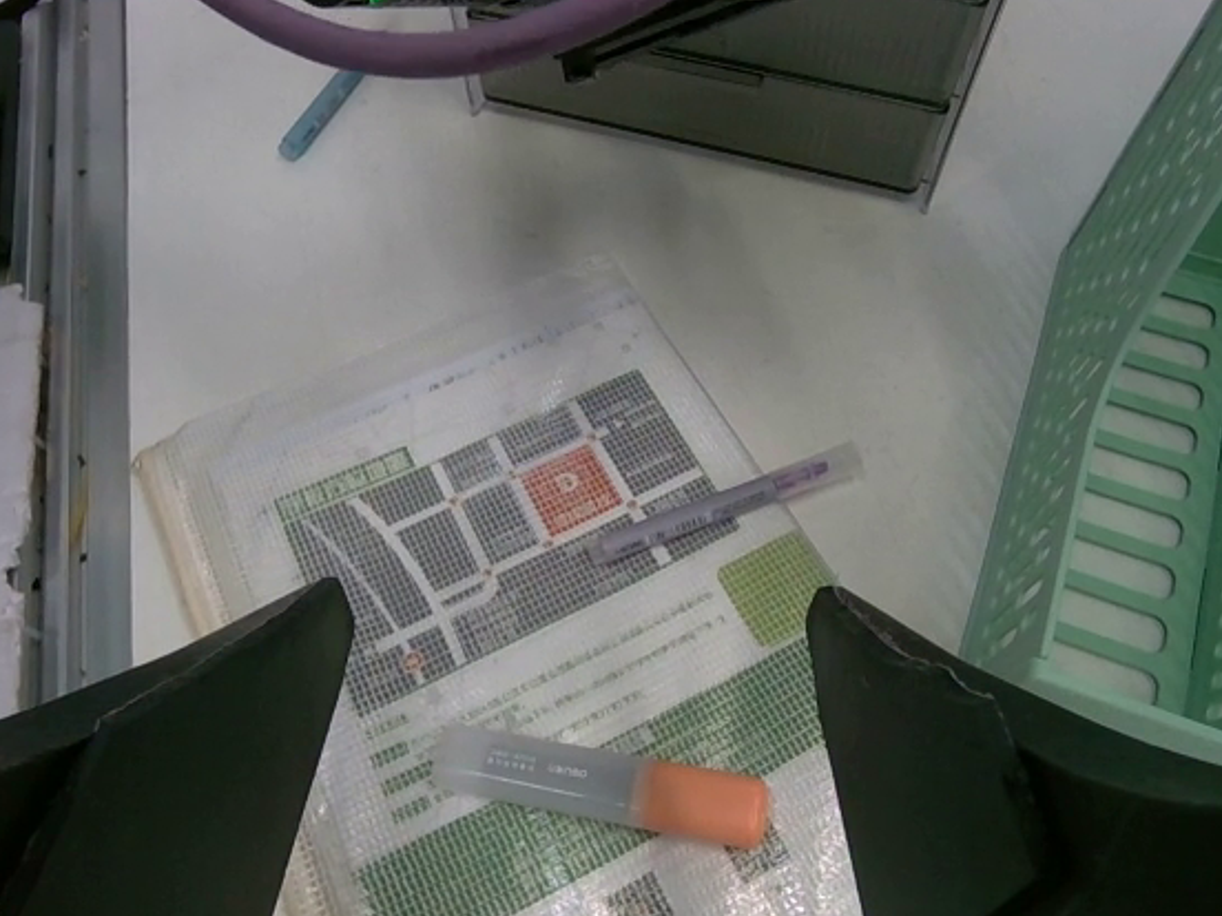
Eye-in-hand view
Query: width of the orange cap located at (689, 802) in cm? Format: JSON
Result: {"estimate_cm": 2.3}
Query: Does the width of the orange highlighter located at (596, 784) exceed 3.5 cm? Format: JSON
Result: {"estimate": false}
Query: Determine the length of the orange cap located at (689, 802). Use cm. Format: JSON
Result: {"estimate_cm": 4.5}
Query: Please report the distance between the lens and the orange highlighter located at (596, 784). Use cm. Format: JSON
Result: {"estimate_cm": 30.1}
